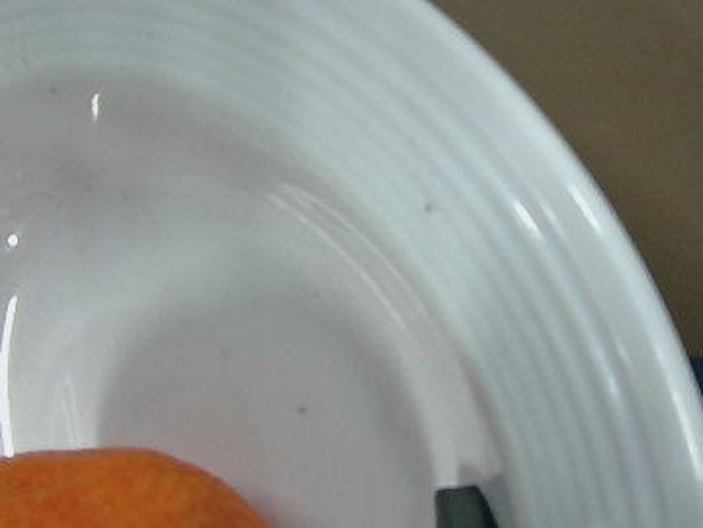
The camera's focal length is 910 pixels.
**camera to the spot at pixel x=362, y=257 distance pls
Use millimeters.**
149

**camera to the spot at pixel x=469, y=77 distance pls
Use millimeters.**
116

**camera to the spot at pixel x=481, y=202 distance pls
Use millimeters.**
120

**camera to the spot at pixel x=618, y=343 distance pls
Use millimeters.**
113

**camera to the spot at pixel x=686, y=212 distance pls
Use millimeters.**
139

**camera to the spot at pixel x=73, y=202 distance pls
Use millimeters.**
180

